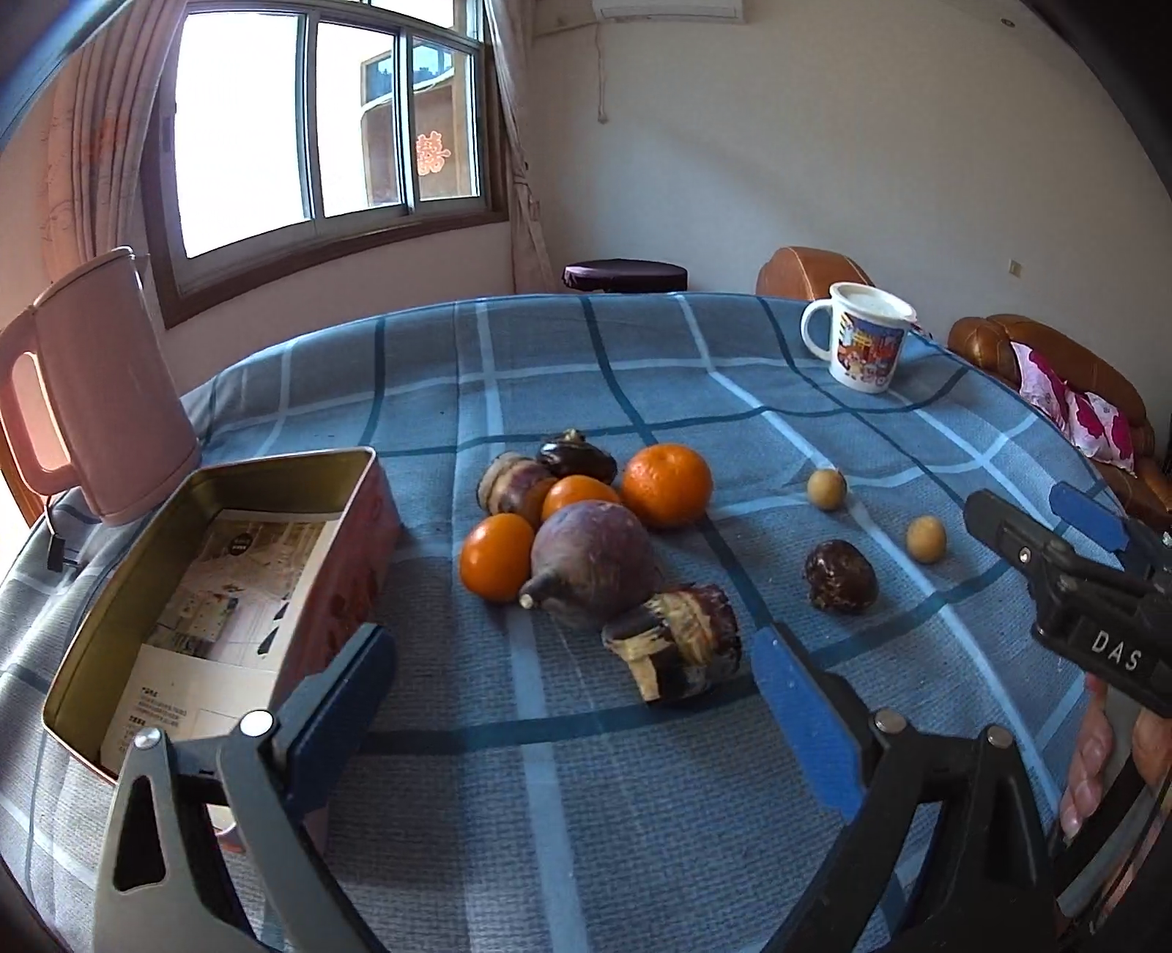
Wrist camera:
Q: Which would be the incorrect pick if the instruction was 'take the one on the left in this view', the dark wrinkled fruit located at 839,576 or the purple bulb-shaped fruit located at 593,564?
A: the dark wrinkled fruit
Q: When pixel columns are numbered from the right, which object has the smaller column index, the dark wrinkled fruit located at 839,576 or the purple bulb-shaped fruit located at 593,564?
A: the dark wrinkled fruit
